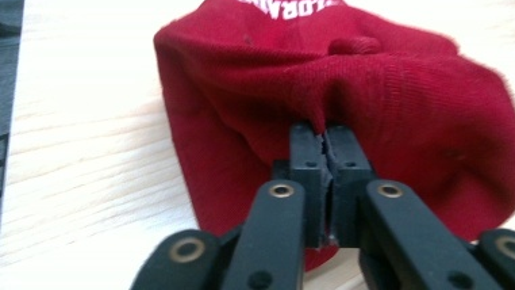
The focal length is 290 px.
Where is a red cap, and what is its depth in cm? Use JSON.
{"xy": [277, 57], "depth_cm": 11.1}
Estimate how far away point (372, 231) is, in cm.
6.9
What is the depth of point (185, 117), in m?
0.18
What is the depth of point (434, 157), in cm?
11.6
